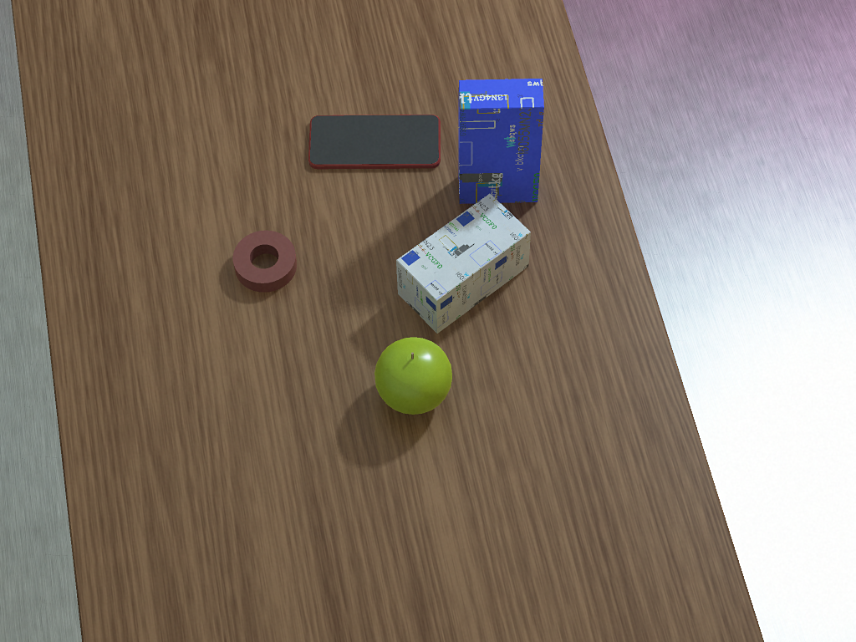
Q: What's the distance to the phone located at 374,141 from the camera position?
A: about 6.8 ft
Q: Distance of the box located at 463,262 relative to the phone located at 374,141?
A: about 0.8 ft
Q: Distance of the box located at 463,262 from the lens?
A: about 6.3 ft
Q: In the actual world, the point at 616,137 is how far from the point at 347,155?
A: about 3.4 ft
